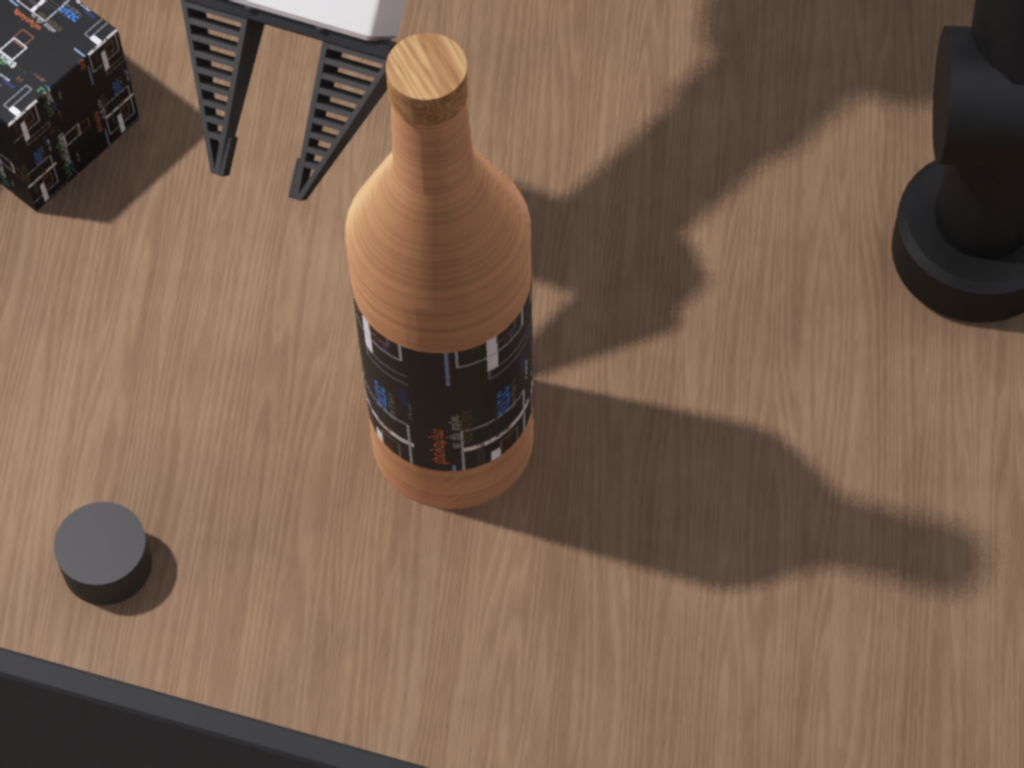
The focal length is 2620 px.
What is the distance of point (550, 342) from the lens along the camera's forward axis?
125.6 centimetres

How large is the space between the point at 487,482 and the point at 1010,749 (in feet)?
0.862

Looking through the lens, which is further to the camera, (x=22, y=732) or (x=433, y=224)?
(x=433, y=224)

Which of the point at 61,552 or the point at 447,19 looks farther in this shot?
the point at 447,19

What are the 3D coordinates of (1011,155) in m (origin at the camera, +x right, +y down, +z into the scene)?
(0.218, -0.100, 1.143)

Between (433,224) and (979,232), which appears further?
(979,232)

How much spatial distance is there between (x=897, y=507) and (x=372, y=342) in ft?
0.892

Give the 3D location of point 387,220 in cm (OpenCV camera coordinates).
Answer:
(-4.9, -6.5, 103.4)

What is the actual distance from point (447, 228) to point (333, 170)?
11.34 inches

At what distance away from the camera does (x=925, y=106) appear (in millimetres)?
1318

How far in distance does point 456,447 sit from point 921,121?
1.050 ft

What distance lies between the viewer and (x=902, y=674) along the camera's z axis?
1.173m

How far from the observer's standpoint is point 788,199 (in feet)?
4.242

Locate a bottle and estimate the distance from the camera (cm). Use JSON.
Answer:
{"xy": [442, 293], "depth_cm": 104.6}

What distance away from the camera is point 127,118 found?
4.298 ft

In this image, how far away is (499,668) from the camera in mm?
1177

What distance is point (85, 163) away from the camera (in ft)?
4.277

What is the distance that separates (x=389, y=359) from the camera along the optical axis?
1.102 m
